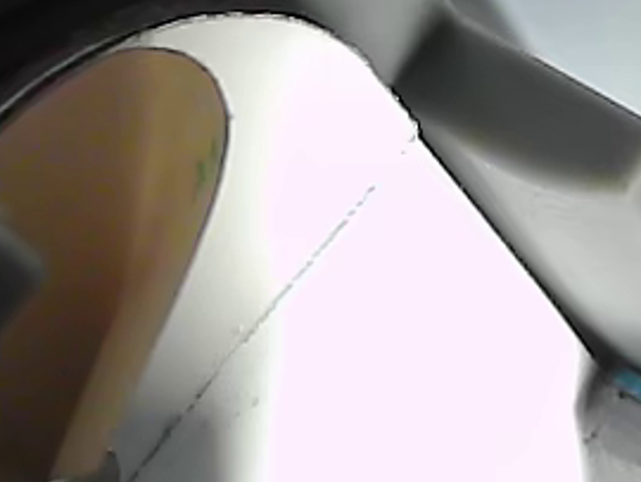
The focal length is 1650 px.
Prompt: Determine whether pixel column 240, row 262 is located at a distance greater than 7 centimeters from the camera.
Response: yes

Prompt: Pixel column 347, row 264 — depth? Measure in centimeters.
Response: 12.1 centimeters

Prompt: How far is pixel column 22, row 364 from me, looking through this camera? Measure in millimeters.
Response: 101 millimeters

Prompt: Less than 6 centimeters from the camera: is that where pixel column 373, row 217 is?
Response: no

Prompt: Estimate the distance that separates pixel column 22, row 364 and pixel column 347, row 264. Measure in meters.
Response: 0.029 meters

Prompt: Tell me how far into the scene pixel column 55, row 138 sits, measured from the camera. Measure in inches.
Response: 3.7 inches

